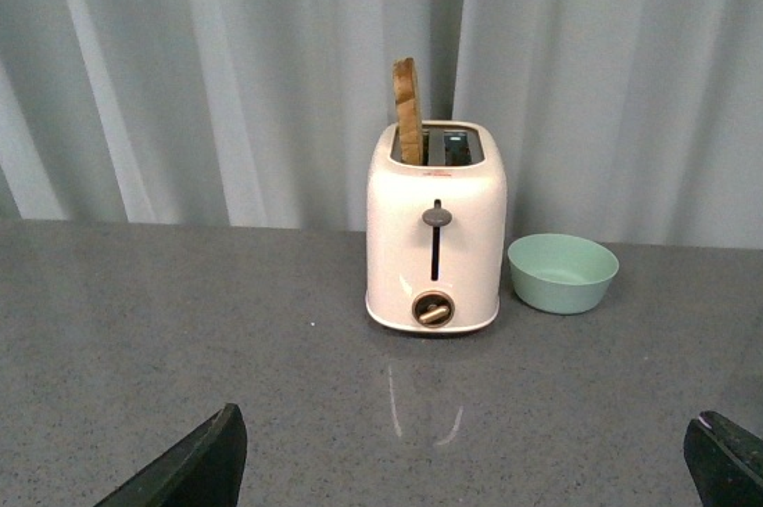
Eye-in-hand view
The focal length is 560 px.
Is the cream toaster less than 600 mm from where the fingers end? yes
